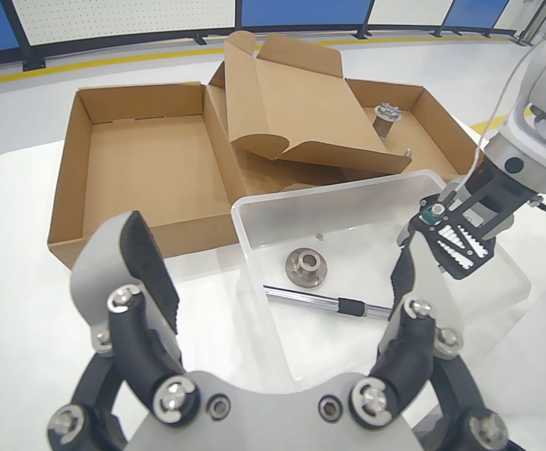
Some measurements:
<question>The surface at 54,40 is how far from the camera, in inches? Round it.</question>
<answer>59 in</answer>
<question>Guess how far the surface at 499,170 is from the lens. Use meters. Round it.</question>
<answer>0.25 m</answer>
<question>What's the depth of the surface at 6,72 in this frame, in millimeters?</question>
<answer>1462 mm</answer>
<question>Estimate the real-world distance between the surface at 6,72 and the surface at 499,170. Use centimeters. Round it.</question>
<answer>238 cm</answer>
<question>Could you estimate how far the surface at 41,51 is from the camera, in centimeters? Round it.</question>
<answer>150 cm</answer>
